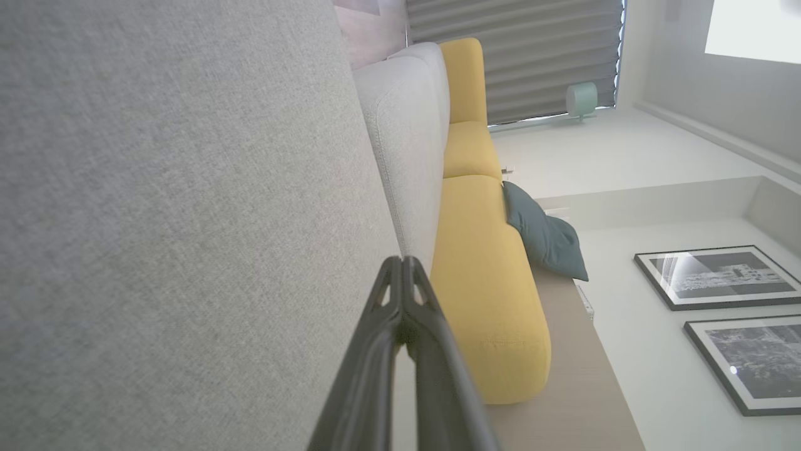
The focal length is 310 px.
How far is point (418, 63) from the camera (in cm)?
124.3
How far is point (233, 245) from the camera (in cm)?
15.7
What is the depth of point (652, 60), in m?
2.917
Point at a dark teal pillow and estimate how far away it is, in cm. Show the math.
Pixel: (545, 235)
Opposite edges: (519, 187), (569, 278)
Apparent size = √((569 - 519)² + (278 - 187)²) = 104 px
Physical size ≈ 46.3 cm
Depth = focal length × physical size / apparent size = 310 × 46.3 / 104 = 138.0 cm
